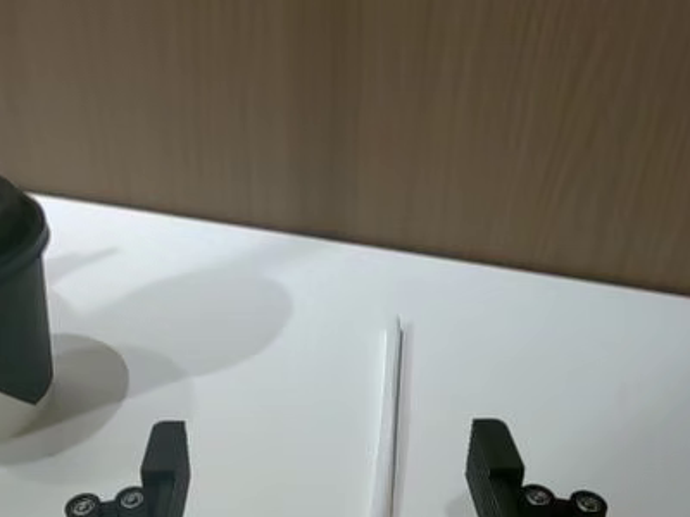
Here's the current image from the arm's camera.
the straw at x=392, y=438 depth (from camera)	332 mm
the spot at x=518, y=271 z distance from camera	430 mm
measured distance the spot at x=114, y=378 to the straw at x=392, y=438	152 mm
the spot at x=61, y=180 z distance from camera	486 mm
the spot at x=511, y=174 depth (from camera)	404 mm
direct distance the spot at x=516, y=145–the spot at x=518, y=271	80 mm
